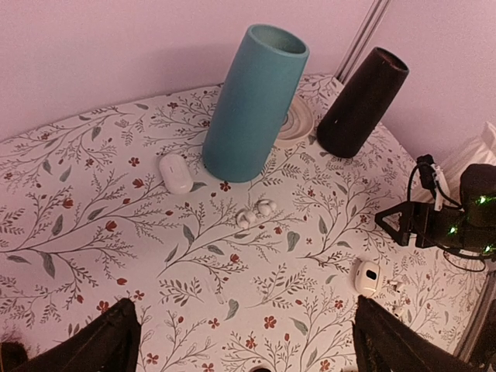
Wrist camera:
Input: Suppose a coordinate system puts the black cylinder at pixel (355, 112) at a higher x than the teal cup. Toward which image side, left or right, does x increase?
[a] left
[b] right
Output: b
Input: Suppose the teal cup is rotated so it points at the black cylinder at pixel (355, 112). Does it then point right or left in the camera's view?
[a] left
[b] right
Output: b
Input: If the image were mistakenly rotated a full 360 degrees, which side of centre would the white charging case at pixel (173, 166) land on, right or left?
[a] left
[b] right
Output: a
